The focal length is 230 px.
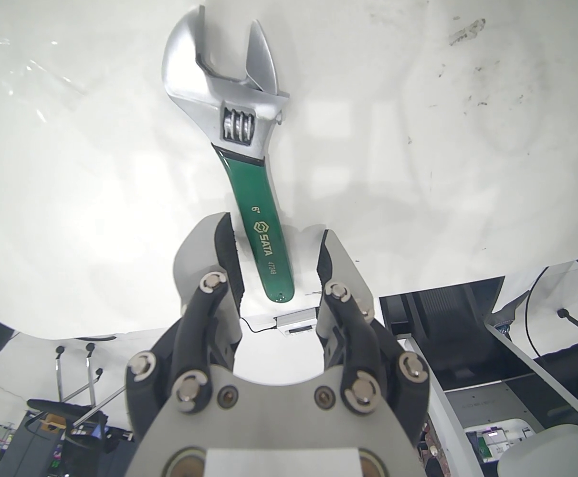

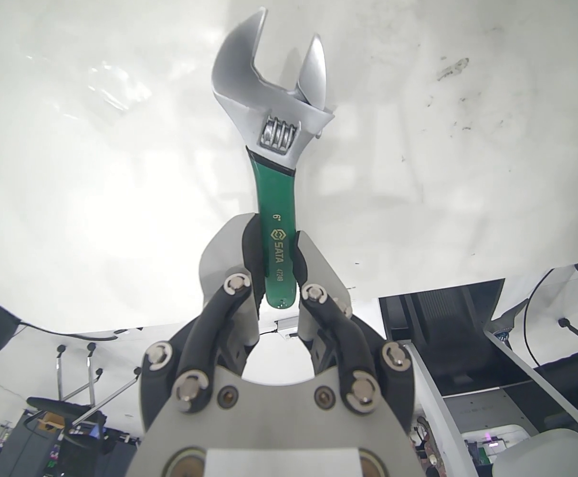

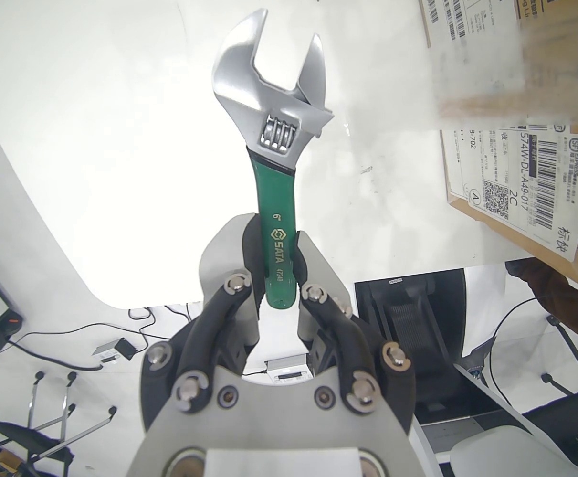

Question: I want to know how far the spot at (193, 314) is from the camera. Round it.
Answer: 116 centimeters.

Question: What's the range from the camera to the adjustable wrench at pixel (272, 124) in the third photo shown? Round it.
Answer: 9 centimeters.

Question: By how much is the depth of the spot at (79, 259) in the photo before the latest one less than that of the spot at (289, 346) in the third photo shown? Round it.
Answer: 111 centimeters.

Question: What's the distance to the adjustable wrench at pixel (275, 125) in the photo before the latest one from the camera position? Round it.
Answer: 9 centimeters.

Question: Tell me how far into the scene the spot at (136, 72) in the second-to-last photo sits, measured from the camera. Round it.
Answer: 9 centimeters.

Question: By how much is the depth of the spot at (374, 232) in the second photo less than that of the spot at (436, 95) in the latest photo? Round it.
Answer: 6 centimeters.

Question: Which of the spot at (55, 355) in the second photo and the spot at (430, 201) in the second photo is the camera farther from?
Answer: The spot at (55, 355) in the second photo.

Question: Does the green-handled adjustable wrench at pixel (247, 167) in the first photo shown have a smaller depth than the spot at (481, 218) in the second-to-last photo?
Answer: Yep.

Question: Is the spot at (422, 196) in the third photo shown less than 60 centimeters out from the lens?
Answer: Yep.

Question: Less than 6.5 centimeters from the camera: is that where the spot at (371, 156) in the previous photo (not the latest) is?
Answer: Nope.

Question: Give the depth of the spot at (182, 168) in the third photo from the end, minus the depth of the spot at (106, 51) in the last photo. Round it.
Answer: -9 centimeters.

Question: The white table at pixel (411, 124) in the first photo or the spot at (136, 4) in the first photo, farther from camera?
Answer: The white table at pixel (411, 124) in the first photo.

